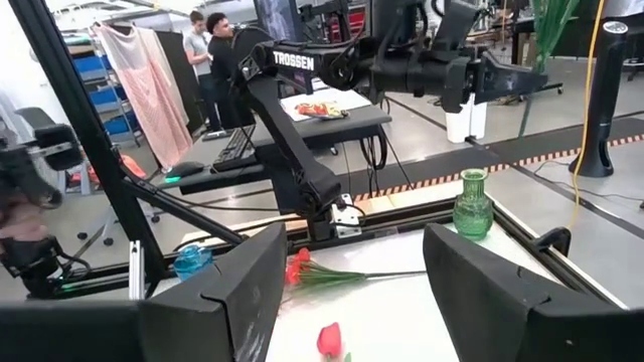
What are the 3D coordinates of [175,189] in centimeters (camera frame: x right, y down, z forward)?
(-52.2, 2.3, 112.1)

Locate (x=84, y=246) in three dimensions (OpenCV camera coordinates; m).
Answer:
(-1.961, 0.518, 2.594)

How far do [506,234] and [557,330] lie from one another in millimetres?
662

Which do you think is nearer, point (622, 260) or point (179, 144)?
point (622, 260)

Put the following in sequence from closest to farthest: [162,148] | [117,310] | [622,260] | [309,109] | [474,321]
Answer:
[117,310]
[474,321]
[309,109]
[622,260]
[162,148]

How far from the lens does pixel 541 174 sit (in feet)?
8.137

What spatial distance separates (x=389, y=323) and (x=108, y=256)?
102.88 inches

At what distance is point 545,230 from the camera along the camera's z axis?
190.3cm

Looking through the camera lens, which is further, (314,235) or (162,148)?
(162,148)

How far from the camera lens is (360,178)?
113.47 inches

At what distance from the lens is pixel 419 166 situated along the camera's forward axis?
3025mm

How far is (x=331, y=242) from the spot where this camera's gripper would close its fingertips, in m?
0.590

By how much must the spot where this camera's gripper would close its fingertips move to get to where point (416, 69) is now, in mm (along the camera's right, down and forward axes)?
(103, -161, 296)

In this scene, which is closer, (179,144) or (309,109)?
(309,109)

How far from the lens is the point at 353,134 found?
1.025m

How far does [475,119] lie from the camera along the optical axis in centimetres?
329.3

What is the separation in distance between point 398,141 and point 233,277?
383.0 cm

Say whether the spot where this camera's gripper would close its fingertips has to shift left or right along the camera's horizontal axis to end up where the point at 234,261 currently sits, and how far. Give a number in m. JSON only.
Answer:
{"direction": "left", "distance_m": 0.031}

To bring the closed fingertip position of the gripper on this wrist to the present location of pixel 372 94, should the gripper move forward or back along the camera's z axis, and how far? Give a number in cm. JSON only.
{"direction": "forward", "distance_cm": 35.6}

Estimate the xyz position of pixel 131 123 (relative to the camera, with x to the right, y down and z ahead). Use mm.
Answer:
(-2766, -851, 4566)

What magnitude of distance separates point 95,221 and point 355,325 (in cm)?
336.4

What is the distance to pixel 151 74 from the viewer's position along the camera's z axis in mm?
3951

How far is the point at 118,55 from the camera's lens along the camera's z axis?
355.0cm

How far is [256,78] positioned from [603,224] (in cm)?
217.6

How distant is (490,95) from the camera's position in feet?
1.269

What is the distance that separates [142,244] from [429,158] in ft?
9.461

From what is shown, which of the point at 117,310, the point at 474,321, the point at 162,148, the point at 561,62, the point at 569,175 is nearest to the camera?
the point at 117,310
